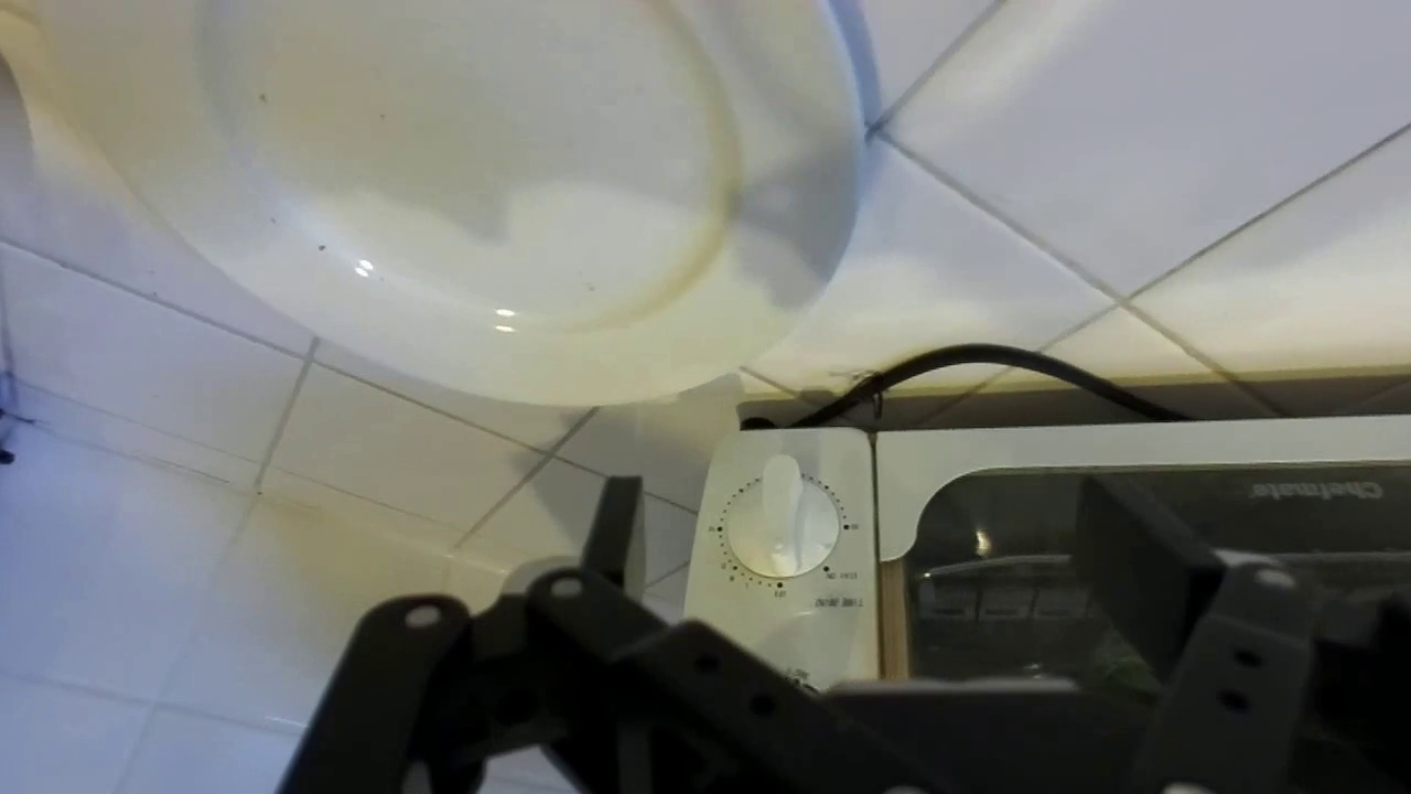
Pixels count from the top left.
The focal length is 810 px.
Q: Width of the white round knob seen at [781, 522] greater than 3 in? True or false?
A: false
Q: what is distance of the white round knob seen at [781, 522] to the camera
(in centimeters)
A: 27.2
